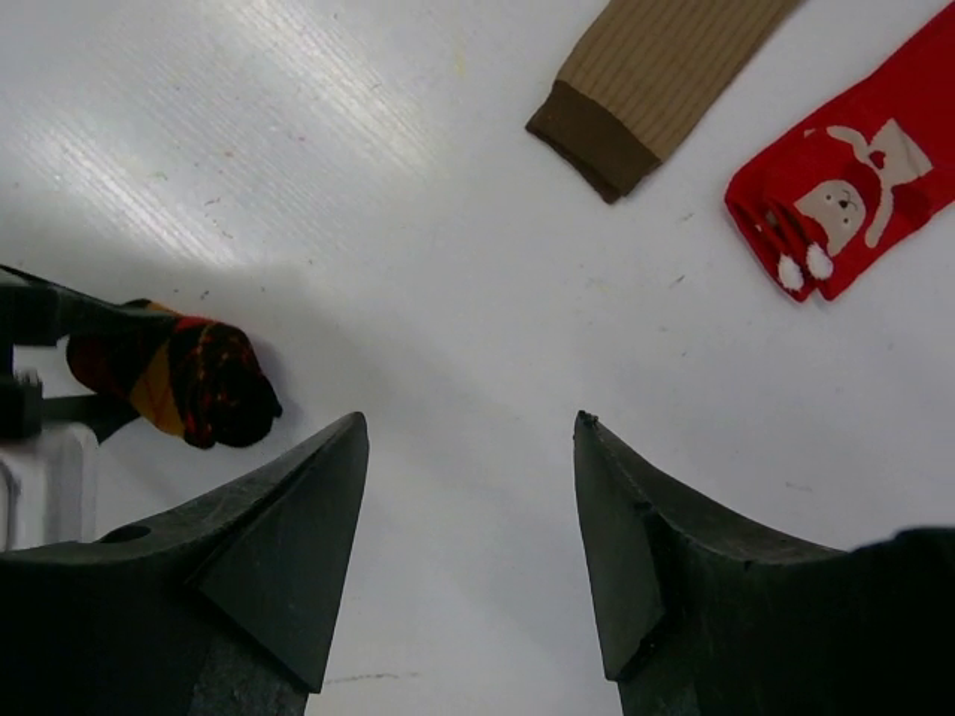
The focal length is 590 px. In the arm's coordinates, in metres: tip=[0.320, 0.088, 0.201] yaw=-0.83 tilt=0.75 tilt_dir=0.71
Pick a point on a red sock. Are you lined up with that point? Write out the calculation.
Red sock: at (860, 175)
Going straight down, the gripper lands at: (475, 345)
Gap right in the image ≈ 0.214 m
Gap up in the image ≈ 0.097 m
Image right, in the arm's axes = (cos(yaw), sin(yaw)) = (cos(-0.83), sin(-0.83)) = (0.675, -0.738)
Image up, in the arm's axes = (-sin(yaw), cos(yaw)) = (0.738, 0.675)
Move = gap right × image right + gap up × image up = 0.214 × (0.675, -0.738) + 0.097 × (0.738, 0.675) = (0.216, -0.092) m
Target = tip + move = (0.320, 0.088) + (0.216, -0.092) = (0.536, -0.004) m
Length of the move = √(0.216² + (-0.092)²) = 0.235 m
Lined up (within 0.02 m)? 0.235 ≥ 0.02, so no
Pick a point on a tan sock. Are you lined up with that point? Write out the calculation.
Tan sock: at (642, 78)
Going straight down, the gripper lands at: (475, 345)
Gap right in the image ≈ 0.090 m
Gap up in the image ≈ 0.146 m
Image right, in the arm's axes = (cos(yaw), sin(yaw)) = (cos(-0.83), sin(-0.83)) = (0.675, -0.738)
Image up, in the arm's axes = (-sin(yaw), cos(yaw)) = (0.738, 0.675)
Move = gap right × image right + gap up × image up = 0.090 × (0.675, -0.738) + 0.146 × (0.738, 0.675) = (0.168, 0.032) m
Target = tip + move = (0.320, 0.088) + (0.168, 0.032) = (0.488, 0.120) m
Length of the move = √(0.168² + 0.032²) = 0.171 m
Lined up (within 0.02 m)? 0.171 ≥ 0.02, so no
